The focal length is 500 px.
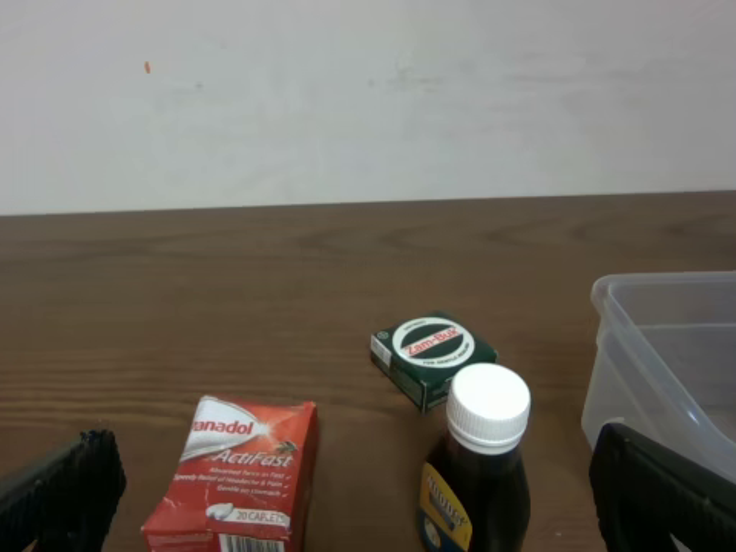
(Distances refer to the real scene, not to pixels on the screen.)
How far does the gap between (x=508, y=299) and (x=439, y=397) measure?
0.147 meters

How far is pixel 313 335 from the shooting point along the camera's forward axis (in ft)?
1.318

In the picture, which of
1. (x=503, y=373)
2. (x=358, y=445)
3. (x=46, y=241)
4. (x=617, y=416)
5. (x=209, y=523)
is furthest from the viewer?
(x=46, y=241)

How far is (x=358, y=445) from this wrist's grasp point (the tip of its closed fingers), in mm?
224

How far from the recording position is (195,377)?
1.180 ft

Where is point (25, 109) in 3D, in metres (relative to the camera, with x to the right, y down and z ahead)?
(-0.406, -0.197, 0.566)

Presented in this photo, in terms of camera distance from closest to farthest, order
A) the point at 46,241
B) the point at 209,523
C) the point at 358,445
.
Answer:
the point at 209,523, the point at 358,445, the point at 46,241

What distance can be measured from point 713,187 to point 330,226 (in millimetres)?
473

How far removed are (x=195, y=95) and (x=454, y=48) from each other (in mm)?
294

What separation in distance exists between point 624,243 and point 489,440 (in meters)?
0.418

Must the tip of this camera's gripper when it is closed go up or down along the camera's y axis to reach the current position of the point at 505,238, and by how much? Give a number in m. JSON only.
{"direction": "up", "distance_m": 0.074}

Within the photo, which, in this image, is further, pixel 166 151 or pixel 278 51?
pixel 166 151

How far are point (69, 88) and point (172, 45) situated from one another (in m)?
0.136

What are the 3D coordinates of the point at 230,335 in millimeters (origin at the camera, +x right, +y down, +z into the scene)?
(-113, 48, 403)

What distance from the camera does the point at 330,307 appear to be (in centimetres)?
43.3

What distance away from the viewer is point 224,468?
0.245 m

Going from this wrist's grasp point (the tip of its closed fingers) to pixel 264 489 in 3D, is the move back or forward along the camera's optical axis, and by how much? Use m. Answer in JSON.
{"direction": "forward", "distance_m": 0.141}

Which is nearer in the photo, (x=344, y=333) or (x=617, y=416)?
(x=617, y=416)

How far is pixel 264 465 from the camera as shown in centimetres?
24.9

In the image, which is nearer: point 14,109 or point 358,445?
point 358,445

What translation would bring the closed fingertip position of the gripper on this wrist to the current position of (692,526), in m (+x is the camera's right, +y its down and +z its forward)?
(0.050, 0.001, -0.025)

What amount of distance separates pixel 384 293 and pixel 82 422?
0.839ft

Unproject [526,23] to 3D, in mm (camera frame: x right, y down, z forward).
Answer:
(166, -265, 529)

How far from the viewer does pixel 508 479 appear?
0.196 metres

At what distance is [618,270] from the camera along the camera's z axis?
1.568 feet

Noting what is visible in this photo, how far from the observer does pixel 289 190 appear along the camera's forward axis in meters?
0.619

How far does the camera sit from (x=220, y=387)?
352 millimetres
